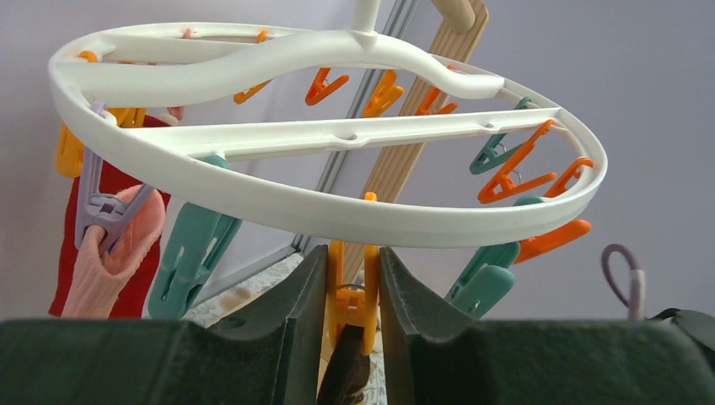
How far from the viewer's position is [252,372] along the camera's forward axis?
0.05 meters

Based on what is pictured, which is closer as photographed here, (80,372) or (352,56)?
(80,372)

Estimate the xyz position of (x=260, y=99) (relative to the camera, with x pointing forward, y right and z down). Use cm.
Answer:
(55.4, -15.1, -16.4)

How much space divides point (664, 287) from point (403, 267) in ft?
2.56

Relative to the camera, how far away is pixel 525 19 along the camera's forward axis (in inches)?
26.55

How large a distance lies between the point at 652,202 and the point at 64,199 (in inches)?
34.30

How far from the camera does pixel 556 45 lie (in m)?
0.66

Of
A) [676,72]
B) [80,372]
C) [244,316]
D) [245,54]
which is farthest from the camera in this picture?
[676,72]

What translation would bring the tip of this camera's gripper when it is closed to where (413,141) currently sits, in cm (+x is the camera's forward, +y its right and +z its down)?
(5.8, 3.3, -5.6)

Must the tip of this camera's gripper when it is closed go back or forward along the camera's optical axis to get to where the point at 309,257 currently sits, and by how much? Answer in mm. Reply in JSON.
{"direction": "back", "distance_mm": 23}

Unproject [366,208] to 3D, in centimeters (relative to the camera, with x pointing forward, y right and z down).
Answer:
(12.2, 0.2, 0.1)

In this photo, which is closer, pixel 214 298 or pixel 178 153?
pixel 178 153

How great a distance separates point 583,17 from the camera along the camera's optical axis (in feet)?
2.08

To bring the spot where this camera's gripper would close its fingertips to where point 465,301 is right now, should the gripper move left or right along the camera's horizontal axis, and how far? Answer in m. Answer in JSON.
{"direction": "right", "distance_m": 0.050}

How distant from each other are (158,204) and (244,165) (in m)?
0.42

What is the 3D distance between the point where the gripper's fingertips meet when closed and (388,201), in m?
0.36

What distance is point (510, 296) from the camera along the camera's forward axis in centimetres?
77.7

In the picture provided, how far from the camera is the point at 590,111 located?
2.157 feet

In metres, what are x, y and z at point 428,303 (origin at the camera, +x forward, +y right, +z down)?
(0.087, 0.017, 0.023)

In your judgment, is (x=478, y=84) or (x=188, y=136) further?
(x=478, y=84)

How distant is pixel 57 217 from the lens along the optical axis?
0.37 metres

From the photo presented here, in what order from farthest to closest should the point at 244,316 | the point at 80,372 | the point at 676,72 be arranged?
the point at 676,72, the point at 244,316, the point at 80,372

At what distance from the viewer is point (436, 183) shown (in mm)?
800

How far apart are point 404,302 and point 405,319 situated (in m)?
0.01

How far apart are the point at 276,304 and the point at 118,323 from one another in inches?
2.11

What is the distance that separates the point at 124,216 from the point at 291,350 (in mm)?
150

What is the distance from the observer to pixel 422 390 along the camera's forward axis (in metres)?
0.06
